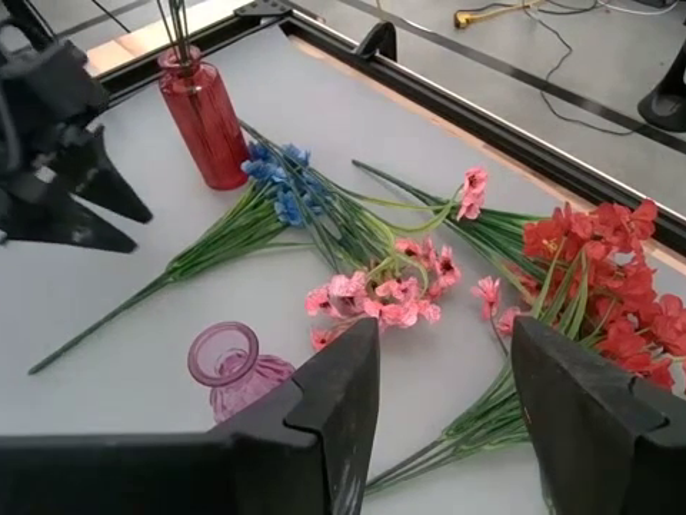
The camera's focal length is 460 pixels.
L/R offset to the red sprig seen at (x=625, y=286) (centimeters): right by 14
